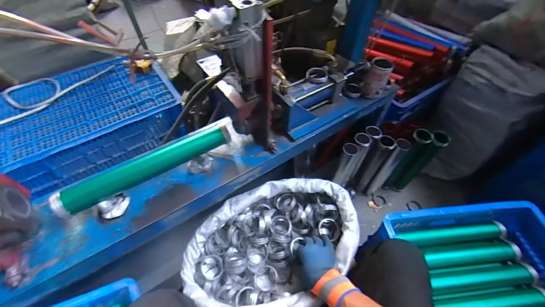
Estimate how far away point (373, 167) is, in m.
0.902
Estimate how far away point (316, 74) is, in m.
0.648
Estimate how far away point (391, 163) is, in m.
0.883
